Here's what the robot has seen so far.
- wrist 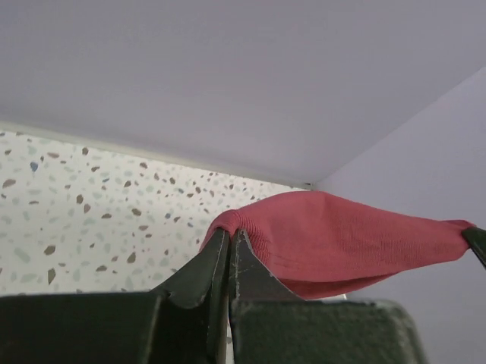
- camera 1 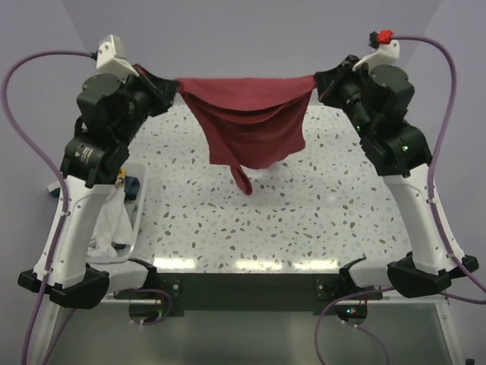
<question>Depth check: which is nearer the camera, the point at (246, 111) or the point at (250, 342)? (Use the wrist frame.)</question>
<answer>The point at (250, 342).</answer>
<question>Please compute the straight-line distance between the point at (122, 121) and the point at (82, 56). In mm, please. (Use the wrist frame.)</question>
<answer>166 millimetres.</answer>
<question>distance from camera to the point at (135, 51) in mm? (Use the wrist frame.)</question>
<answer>517 millimetres.</answer>
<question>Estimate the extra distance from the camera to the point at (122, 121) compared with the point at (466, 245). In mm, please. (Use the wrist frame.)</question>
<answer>334 millimetres.</answer>
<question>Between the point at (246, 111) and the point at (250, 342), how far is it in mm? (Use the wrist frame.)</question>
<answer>693 millimetres.</answer>
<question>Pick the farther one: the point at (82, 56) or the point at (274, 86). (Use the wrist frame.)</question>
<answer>The point at (274, 86).</answer>
